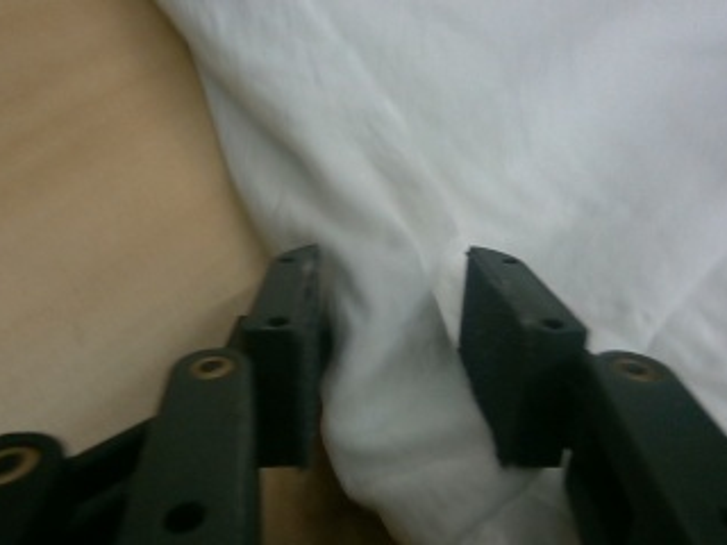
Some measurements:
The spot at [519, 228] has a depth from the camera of 135 mm.
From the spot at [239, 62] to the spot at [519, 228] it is 86 mm.
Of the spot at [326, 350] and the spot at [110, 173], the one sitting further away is the spot at [110, 173].
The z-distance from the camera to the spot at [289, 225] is 113 mm.
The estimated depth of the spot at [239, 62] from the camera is 128 mm.
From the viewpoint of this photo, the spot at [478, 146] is 144 mm away.
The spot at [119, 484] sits 64 mm from the camera.
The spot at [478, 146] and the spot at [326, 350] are 80 mm apart.
